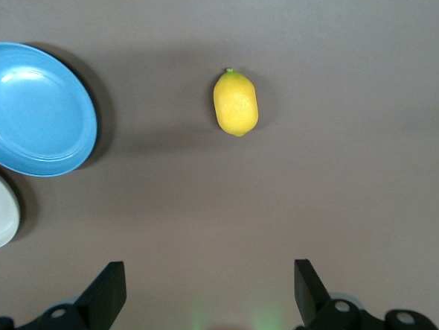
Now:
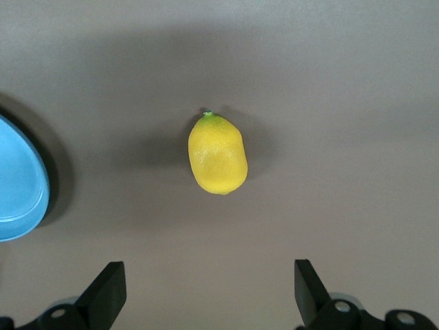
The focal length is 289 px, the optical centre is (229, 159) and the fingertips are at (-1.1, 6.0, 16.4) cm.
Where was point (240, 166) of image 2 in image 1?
[254, 110]
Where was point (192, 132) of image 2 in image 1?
[217, 83]
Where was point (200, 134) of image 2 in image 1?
[224, 84]
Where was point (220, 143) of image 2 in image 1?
[240, 90]
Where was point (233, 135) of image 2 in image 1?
[249, 86]
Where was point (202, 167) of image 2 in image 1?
[225, 110]
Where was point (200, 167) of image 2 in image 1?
[223, 110]
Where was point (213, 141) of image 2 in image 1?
[234, 88]
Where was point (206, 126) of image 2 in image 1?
[229, 78]
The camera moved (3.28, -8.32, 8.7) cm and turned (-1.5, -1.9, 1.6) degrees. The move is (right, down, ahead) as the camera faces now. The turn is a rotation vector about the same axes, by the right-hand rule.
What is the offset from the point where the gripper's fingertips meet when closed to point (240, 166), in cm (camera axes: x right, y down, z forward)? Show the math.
In image 1: (254, 110)
Lens distortion: small
Without the rotation = (254, 110) rotated by (1.5, 1.9, -1.6) degrees = (262, 101)
Disparity in y = 101 - 166 = -65 px
Pixels from centre = 101 - 159 = -58 px
Depth = (focal length * move down - pixels from centre * move ahead) / disparity = (289 * (-8.32) - (-58) * 8.7) / (-65) = (-2404.48 - (-504.6)) / (-65) = -1899.88 / (-65) = 29.2 cm
Right of the camera = (x - centre x) * depth / focal length = (240 - 229) * 29.2 / 289 = 1.1 cm
Down from the camera = (y - centre y) * depth / focal length = (166 - 159) * 29.2 / 289 = 0.7 cm
From the fingertips = (right, down, depth) - fingertips = (1.1, 0.7, 29.2) - (-1.1, 6.0, 16.4) = (2.2, -5.3, 12.8) cm
Between the fingers? no
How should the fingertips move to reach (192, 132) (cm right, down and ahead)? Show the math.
In image 1: (217, 83)
Lens distortion: small
Without the rotation = (217, 83) rotated by (1.5, 1.9, -1.6) degrees = (224, 75)
Disparity in y = 75 - 132 = -57 px
Pixels from centre = 75 - 159 = -84 px
Depth = (focal length * move down - pixels from centre * move ahead) / disparity = (289 * (-8.32) - (-84) * 8.7) / (-57) = (-2404.48 - (-730.8)) / (-57) = -1673.68 / (-57) = 29.4 cm
Right of the camera = (x - centre x) * depth / focal length = (192 - 229) * 29.4 / 289 = -3.8 cm
Down from the camera = (y - centre y) * depth / focal length = (132 - 159) * 29.4 / 289 = -2.7 cm
From the fingertips = (right, down, depth) - fingertips = (-3.8, -2.7, 29.4) - (-1.1, 6.0, 16.4) = (-2.7, -8.7, 13.0) cm
Between the fingers? no
